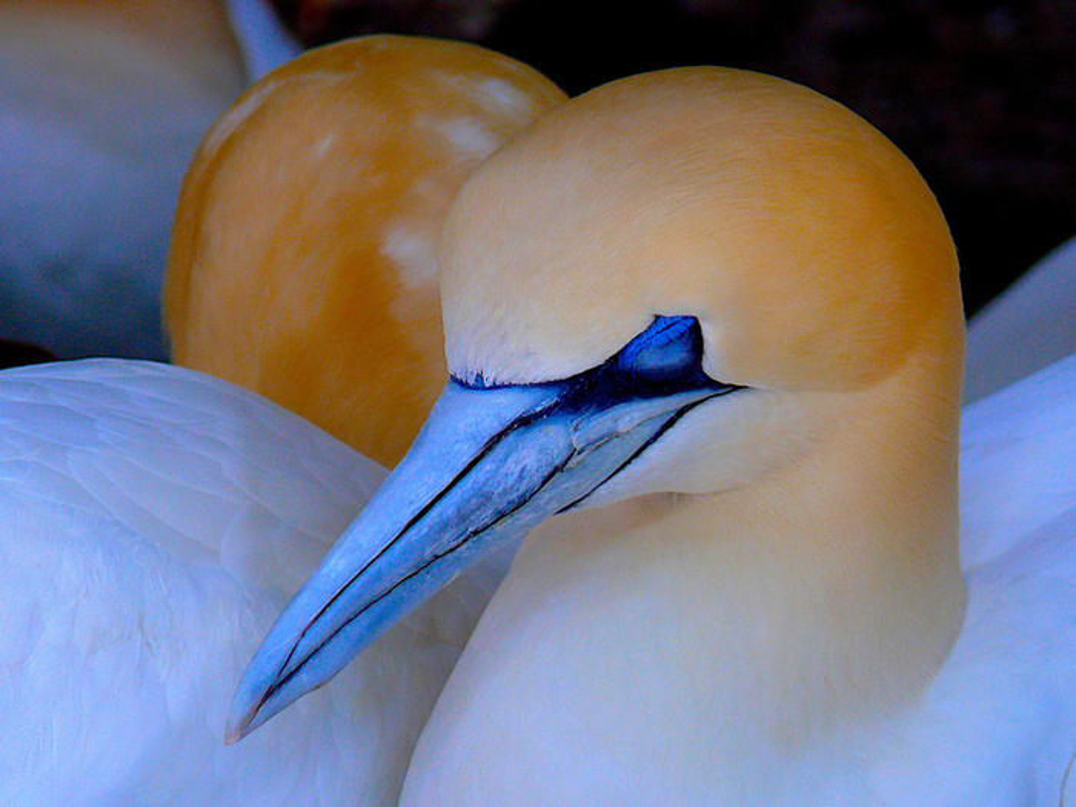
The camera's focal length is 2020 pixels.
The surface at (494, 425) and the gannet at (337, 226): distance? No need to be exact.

about 164 mm

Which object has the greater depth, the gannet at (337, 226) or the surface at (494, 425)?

the gannet at (337, 226)

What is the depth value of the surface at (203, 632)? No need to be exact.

about 315 mm

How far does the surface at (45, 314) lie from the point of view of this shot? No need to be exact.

about 551 mm

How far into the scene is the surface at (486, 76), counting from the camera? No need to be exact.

about 446 mm

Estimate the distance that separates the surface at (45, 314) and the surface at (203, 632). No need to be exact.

about 256 mm

